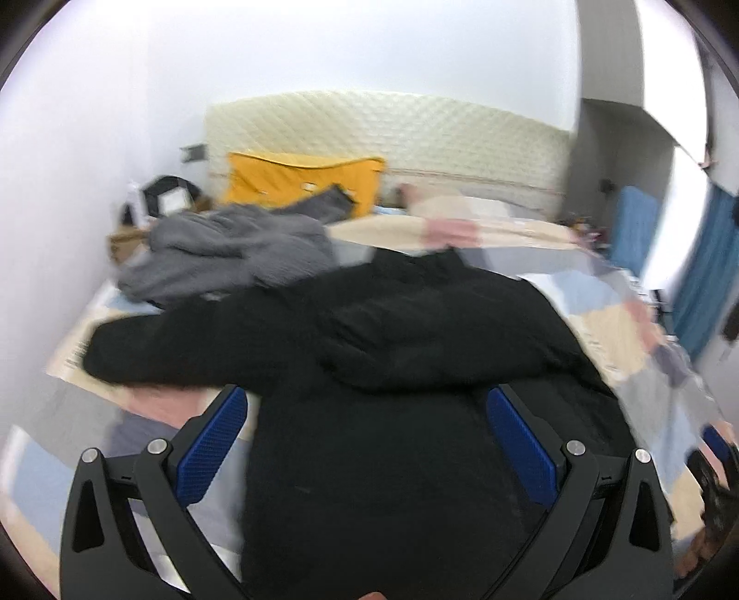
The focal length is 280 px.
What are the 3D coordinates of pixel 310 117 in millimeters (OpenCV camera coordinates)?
(-229, -773, 978)

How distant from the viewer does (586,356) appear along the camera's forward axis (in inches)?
14.94

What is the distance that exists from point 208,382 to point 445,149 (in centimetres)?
119.0

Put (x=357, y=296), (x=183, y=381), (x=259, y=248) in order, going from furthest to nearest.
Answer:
(x=259, y=248), (x=357, y=296), (x=183, y=381)

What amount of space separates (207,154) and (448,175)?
1.10m

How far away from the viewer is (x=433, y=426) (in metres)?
0.30

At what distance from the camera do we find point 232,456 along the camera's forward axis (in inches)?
11.37

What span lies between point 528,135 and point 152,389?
1575mm

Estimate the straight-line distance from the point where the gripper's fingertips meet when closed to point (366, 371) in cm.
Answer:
23.0

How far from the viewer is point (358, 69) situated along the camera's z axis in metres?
0.92

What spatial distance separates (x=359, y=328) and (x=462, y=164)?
1039mm

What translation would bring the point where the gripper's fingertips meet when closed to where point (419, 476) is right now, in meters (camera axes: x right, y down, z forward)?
(0.053, 0.134, 0.108)

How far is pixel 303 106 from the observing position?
0.95 meters

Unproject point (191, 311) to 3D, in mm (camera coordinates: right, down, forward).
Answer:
(-299, 12, 421)

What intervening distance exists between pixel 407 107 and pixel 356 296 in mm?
948

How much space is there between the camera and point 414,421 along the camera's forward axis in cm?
30.8

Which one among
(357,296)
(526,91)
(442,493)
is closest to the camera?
(442,493)

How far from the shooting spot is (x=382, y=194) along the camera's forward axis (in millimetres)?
1161

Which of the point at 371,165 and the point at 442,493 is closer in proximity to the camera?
the point at 442,493

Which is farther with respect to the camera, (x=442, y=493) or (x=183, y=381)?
(x=183, y=381)

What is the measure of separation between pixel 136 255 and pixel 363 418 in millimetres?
882

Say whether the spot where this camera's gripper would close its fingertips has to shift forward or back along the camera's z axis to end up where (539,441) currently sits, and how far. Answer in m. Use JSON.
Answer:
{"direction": "back", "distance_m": 0.062}

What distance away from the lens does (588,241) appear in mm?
1234

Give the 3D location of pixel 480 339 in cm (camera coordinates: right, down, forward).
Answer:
(15.7, 4.8, 36.5)

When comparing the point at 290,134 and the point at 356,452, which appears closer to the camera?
the point at 356,452

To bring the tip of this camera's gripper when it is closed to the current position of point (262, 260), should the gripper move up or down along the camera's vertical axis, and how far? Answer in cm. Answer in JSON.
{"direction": "up", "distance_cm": 12.4}

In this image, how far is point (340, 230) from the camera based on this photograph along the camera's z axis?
780 mm
